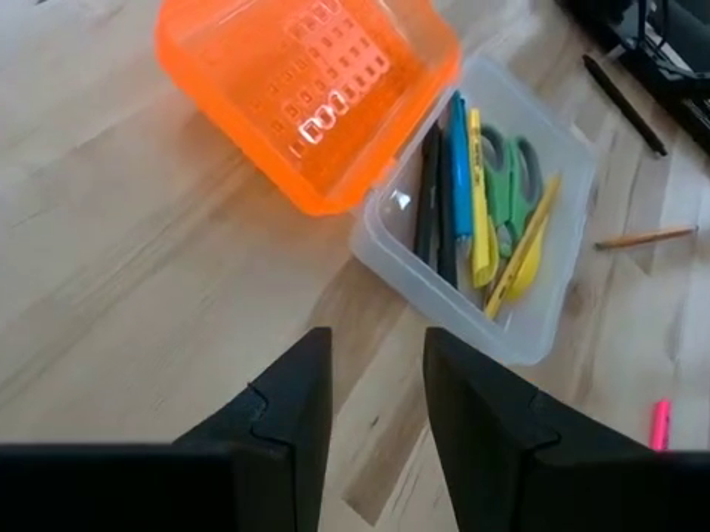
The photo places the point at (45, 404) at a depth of 7.1 inches.
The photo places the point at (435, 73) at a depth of 14.5 inches.
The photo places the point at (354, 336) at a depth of 10.2 inches.
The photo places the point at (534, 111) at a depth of 15.5 inches.
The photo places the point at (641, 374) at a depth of 14.7 inches.
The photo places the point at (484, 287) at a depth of 12.6 inches.
